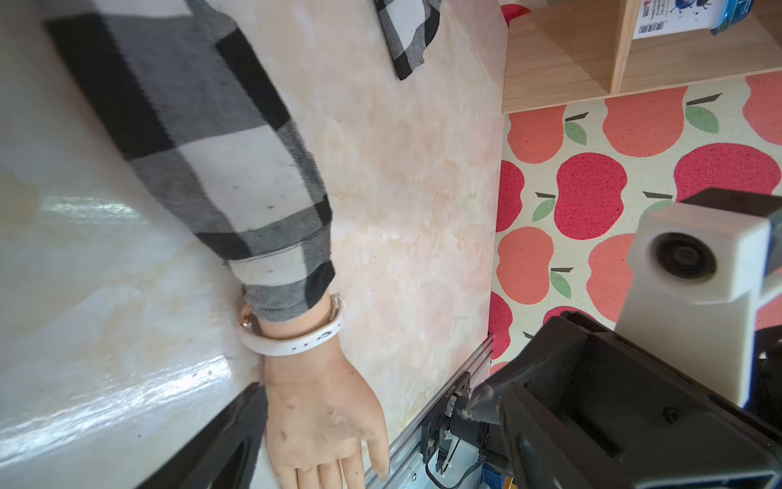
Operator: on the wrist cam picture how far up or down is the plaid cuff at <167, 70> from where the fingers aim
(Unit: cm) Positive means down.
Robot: -9.5
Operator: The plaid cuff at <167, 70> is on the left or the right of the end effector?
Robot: left
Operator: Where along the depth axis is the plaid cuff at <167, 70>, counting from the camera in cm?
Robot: 10.3
